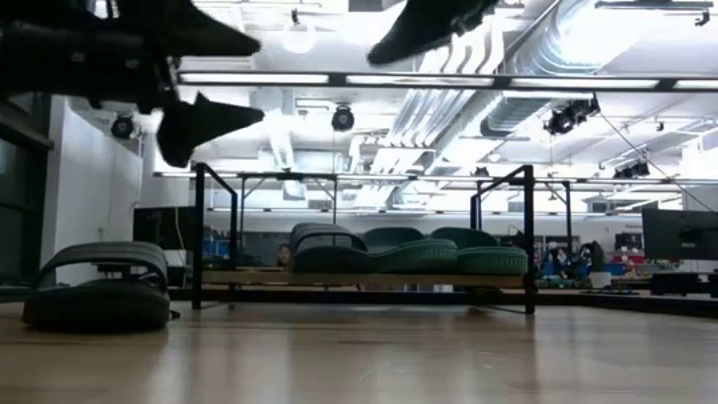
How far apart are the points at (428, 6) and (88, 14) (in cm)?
29.1
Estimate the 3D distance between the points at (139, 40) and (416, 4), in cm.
22.8
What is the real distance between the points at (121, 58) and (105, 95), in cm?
3.6
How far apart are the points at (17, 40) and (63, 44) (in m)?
0.03
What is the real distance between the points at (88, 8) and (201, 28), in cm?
11.7
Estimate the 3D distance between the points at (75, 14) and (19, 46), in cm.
6.0
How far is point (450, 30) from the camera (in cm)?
34.4
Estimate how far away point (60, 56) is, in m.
0.34
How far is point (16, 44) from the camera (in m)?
0.34
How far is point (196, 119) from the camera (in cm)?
40.8
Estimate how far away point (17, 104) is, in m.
0.36
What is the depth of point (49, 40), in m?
0.34
